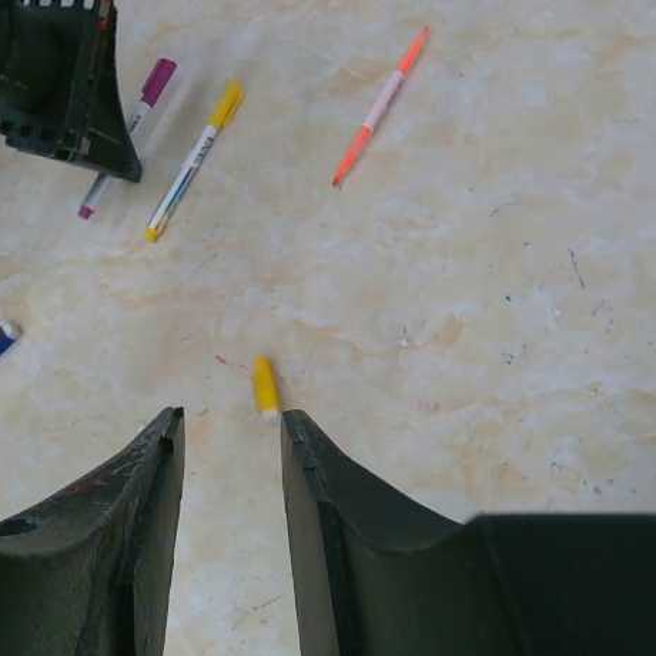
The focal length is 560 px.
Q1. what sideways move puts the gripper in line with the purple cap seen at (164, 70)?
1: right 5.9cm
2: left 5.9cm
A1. 2

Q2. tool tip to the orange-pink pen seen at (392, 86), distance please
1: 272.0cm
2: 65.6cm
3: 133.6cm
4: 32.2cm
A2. 4

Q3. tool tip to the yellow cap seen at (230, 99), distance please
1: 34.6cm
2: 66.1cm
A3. 1

